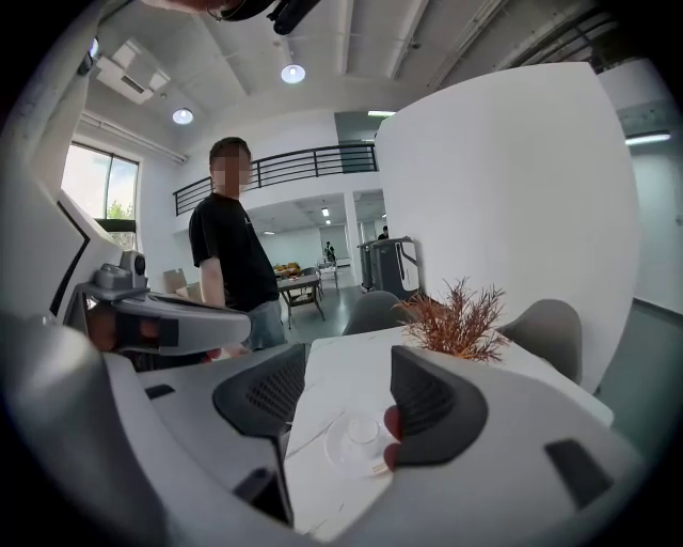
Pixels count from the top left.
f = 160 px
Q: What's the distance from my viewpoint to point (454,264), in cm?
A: 169.4 cm.
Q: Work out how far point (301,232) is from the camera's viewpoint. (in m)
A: 5.880 m.
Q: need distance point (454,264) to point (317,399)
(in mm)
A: 1955 mm.
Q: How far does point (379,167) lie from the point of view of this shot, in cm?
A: 360.6 cm.
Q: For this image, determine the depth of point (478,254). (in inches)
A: 50.8 in.
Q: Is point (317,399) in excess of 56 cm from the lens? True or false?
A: False.
